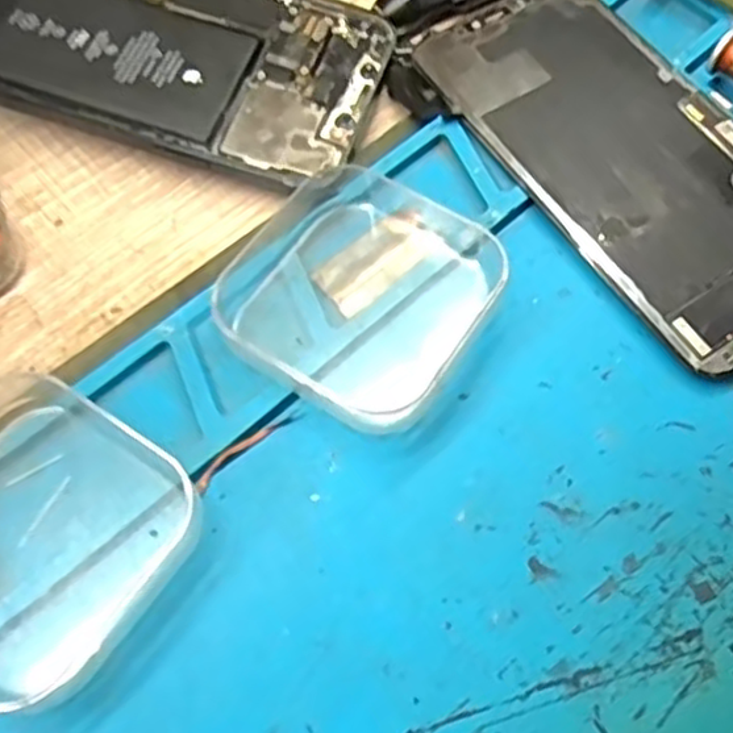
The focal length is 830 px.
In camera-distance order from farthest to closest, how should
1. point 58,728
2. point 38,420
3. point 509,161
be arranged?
point 509,161, point 38,420, point 58,728

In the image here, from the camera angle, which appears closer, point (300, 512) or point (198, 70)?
point (300, 512)

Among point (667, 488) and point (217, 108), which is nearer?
point (667, 488)

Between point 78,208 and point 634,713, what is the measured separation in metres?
0.21

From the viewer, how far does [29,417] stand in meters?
0.21

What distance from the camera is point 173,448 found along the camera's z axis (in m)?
0.21

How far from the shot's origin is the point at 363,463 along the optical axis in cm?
20.8

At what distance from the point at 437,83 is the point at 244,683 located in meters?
0.18

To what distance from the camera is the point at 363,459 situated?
0.683ft

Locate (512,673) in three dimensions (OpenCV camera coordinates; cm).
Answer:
(3.3, 6.9, 18.3)

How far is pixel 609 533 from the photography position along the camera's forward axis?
196 millimetres

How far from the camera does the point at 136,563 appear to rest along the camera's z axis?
0.639 ft

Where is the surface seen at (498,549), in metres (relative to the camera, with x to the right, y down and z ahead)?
(0.032, 0.044, 0.196)

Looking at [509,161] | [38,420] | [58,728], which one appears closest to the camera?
[58,728]

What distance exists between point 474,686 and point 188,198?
16.2 cm

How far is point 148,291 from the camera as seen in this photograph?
0.795 feet

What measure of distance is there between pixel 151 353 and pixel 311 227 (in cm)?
5.6

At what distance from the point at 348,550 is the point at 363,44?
0.543ft

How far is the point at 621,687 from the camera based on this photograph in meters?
0.18

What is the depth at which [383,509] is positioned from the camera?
0.20 m

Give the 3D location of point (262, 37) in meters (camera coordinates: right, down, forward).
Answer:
(-0.032, -0.103, 0.266)

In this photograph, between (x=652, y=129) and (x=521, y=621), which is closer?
(x=521, y=621)
